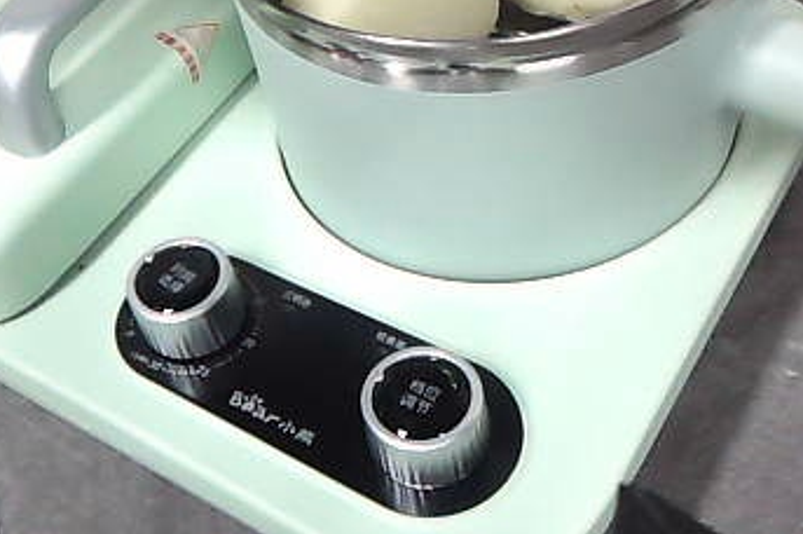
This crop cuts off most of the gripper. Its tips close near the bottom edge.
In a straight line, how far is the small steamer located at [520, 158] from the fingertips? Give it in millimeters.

173 millimeters

